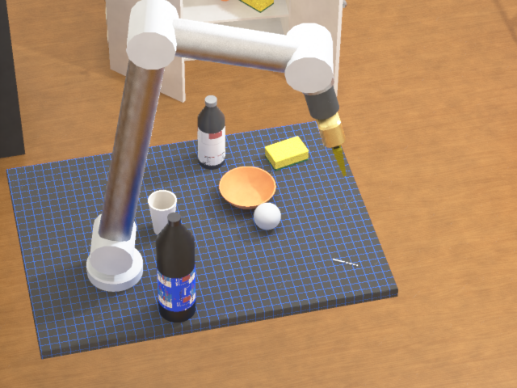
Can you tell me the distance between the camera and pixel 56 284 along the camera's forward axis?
12.839ft

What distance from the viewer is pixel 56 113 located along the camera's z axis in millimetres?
5731

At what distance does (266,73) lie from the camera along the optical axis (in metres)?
5.894

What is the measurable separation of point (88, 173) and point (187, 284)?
569mm

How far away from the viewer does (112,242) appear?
12.487 feet

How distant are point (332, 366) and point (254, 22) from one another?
1628 millimetres

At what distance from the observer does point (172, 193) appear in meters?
3.989

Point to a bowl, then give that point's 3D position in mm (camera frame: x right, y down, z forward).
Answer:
[247, 187], at (-28, -17, 4146)

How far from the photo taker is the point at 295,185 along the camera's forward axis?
13.642 feet

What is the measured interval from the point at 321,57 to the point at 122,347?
1.812 m

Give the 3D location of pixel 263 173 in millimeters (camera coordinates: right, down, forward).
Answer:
(13, -52, 4135)

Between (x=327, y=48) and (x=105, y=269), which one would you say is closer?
(x=327, y=48)

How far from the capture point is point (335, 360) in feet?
16.312

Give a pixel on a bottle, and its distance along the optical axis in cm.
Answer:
(211, 135), 410.9 cm

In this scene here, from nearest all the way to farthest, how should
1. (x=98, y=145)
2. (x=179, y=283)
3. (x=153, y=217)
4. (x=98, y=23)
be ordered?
1. (x=179, y=283)
2. (x=153, y=217)
3. (x=98, y=145)
4. (x=98, y=23)

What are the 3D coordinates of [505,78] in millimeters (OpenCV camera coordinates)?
(887, -417, 5890)

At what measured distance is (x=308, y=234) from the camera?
403.8cm

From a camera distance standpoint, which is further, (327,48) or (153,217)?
(153,217)

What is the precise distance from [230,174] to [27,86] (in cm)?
188.1
